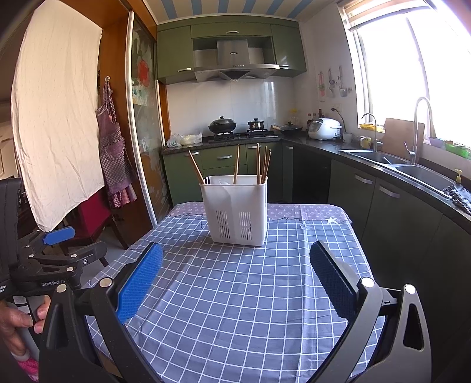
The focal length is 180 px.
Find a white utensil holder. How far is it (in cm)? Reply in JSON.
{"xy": [236, 209], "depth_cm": 38.9}
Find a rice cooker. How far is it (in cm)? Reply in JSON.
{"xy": [321, 128], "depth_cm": 145.1}
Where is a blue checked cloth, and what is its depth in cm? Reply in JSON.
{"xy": [223, 313], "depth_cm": 25.8}
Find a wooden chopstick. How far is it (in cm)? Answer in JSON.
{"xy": [200, 178], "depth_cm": 38.5}
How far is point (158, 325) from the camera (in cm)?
23.0
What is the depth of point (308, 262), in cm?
34.0
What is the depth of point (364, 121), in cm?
122.9
